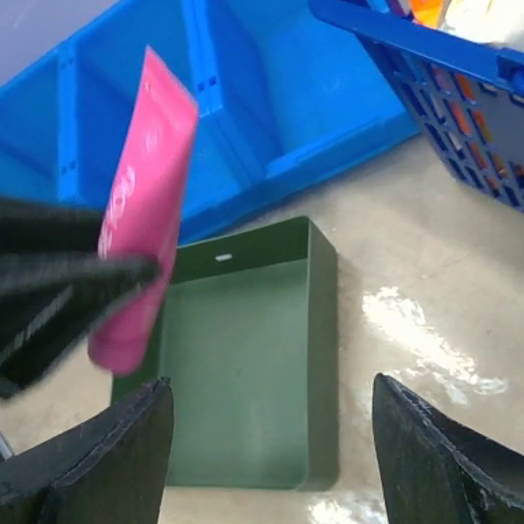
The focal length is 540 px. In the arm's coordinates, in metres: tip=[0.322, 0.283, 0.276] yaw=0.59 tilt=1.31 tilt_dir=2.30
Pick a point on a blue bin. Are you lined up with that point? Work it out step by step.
Blue bin: pixel (296, 105)
Going straight down, the gripper lands at: (452, 480)
Error right in the image ~ -0.097 m
Error up in the image ~ 0.353 m
Image right, in the arm's axes = (cos(yaw), sin(yaw)) = (cos(0.59), sin(0.59)) = (0.831, 0.556)
Image up, in the arm's axes = (-sin(yaw), cos(yaw)) = (-0.556, 0.831)
Move = error right * image right + error up * image up = -0.097 * (0.831, 0.556) + 0.353 * (-0.556, 0.831) = (-0.277, 0.239) m
New position = tip + move = (0.322, 0.283) + (-0.277, 0.239) = (0.045, 0.522) m
Distance to move = sqrt((-0.277)**2 + 0.239**2) = 0.366 m
Lined up (within 0.02 m)? 0.366 >= 0.02, so no
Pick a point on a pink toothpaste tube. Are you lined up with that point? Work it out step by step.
Pink toothpaste tube: pixel (145, 208)
Going straight down, the gripper lands at: (452, 480)
Error right in the image ~ -0.055 m
Error up in the image ~ 0.079 m
Image right, in the arm's axes = (cos(yaw), sin(yaw)) = (cos(0.59), sin(0.59)) = (0.831, 0.556)
Image up, in the arm's axes = (-sin(yaw), cos(yaw)) = (-0.556, 0.831)
Move = error right * image right + error up * image up = -0.055 * (0.831, 0.556) + 0.079 * (-0.556, 0.831) = (-0.090, 0.035) m
New position = tip + move = (0.322, 0.283) + (-0.090, 0.035) = (0.232, 0.318) m
Distance to move = sqrt((-0.090)**2 + 0.035**2) = 0.097 m
Lined up (within 0.02 m)? 0.097 >= 0.02, so no
